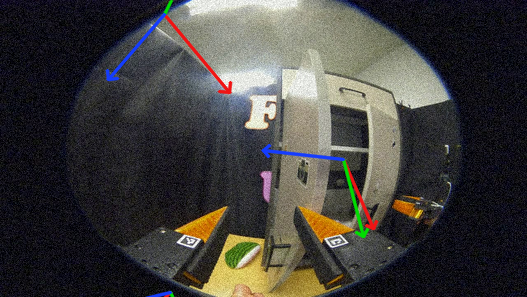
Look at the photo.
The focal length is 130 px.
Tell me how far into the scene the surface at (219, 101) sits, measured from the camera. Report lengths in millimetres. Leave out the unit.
750
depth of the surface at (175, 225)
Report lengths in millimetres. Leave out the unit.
389
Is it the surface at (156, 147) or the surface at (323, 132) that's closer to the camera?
surface at (323, 132)
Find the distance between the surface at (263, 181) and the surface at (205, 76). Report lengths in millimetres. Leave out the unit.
772
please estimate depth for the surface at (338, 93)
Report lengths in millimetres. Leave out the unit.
362
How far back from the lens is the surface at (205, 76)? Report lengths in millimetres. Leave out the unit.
574
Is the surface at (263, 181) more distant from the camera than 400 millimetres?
yes
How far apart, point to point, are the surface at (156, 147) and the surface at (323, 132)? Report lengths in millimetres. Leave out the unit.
505
